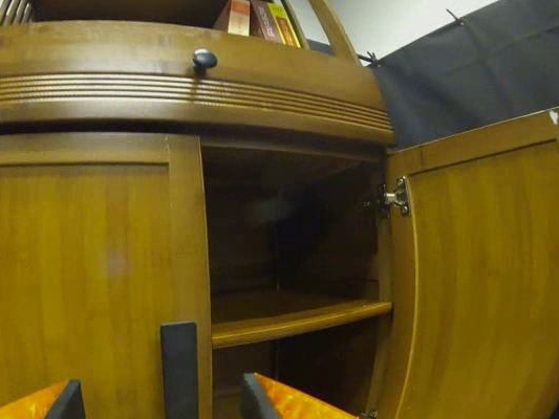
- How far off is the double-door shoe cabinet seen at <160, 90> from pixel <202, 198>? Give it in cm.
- 13.2 cm
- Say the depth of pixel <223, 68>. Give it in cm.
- 34.6 cm
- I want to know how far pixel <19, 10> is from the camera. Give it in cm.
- 40.5 cm
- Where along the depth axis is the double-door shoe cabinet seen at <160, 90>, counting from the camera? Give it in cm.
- 30.2 cm
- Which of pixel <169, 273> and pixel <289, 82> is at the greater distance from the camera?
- pixel <289, 82>
